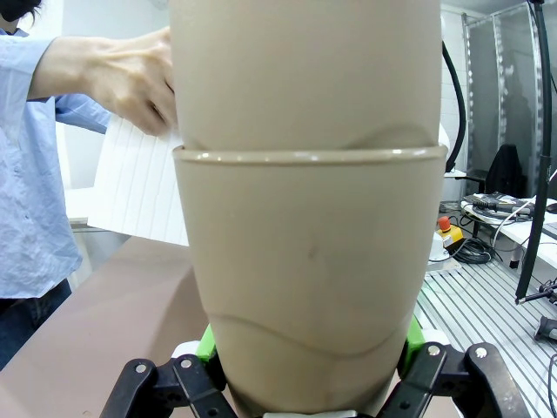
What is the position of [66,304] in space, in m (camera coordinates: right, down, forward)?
(-0.400, 0.168, 0.482)

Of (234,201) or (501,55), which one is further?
(501,55)

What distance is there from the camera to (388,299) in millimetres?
74

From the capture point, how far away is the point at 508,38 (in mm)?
2477

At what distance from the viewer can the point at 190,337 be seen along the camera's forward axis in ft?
1.362

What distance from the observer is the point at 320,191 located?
60mm

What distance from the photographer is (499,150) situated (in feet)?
7.463

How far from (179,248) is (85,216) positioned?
0.625m

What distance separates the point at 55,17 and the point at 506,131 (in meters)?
4.276

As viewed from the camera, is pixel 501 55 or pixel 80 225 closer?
pixel 80 225

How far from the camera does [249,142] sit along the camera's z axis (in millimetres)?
61

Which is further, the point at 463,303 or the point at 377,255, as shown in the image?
the point at 463,303

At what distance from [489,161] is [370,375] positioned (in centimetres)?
412.1

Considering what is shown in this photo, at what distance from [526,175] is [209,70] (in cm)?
362.4

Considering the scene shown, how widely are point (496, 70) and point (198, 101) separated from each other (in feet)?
13.734

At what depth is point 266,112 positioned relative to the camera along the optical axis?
58mm

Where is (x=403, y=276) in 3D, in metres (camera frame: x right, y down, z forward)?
(0.031, 0.015, 0.074)

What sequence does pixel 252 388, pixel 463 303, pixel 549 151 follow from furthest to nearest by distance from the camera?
pixel 463 303
pixel 549 151
pixel 252 388

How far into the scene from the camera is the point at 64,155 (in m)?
1.602

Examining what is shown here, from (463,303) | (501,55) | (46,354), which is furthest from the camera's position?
(501,55)

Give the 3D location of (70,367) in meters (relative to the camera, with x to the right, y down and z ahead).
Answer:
(-0.288, 0.211, 0.330)

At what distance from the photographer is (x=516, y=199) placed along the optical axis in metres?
1.016

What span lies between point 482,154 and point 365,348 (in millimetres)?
4262
